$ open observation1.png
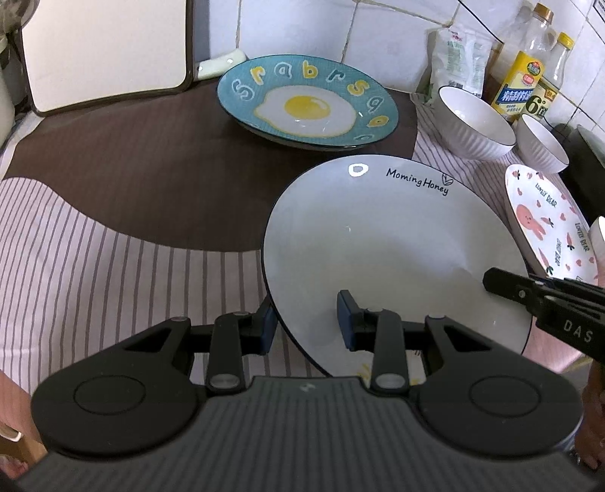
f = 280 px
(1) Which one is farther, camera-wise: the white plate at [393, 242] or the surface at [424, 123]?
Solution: surface at [424, 123]
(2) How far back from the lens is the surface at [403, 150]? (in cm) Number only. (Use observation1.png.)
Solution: 28.5
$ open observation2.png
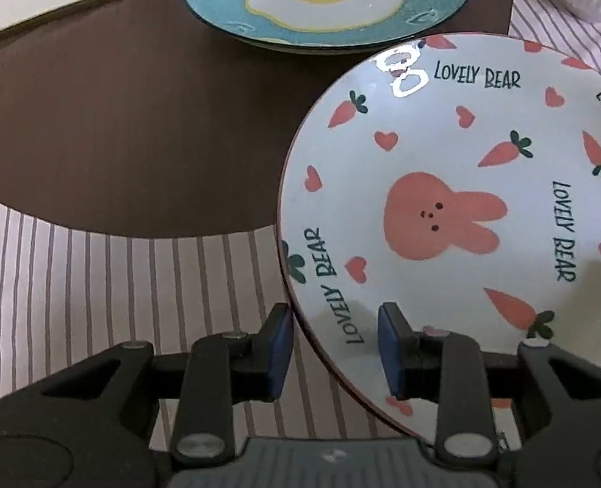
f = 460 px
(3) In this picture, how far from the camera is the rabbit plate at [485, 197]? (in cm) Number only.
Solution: 20.0
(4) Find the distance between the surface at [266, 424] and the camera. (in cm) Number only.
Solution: 18.6
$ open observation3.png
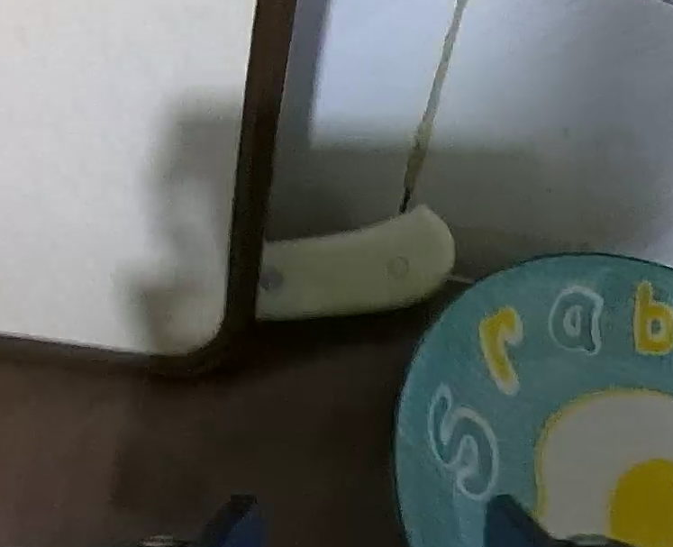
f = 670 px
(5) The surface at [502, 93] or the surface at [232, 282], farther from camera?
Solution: surface at [502, 93]
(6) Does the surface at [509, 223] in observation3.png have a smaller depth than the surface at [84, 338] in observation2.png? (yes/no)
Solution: No
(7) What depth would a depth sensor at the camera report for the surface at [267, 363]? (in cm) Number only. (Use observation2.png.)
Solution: 9.9
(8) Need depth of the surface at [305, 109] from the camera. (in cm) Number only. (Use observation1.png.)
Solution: 28.4
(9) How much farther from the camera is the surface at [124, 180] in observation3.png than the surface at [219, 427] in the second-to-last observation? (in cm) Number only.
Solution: 9.7
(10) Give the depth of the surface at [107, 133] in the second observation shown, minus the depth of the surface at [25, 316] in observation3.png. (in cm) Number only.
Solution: 6.2
